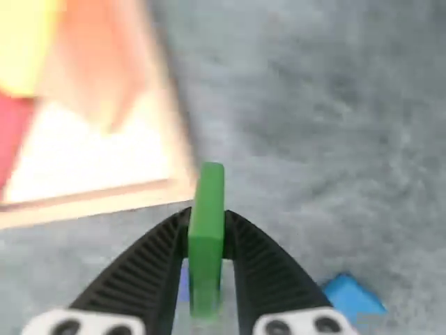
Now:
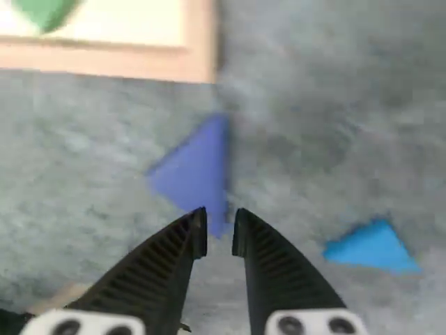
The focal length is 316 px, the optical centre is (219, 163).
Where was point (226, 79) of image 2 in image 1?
hidden
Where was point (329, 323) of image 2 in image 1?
on the gripper
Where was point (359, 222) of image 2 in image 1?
[327, 278]
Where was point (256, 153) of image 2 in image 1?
hidden
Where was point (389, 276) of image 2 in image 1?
[364, 317]
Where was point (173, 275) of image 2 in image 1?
on the gripper
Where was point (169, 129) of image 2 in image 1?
hidden
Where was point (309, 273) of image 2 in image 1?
on the gripper
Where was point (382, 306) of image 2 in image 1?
out of view
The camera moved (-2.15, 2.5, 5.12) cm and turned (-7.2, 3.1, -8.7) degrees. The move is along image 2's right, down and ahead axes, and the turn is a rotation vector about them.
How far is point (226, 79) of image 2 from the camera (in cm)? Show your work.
Match in image 1: hidden, so can't triangulate
Depth: about 12.5 cm
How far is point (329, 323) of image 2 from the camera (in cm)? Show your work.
Match in image 1: it moves with the camera, so can't triangulate
Depth: about 7.4 cm
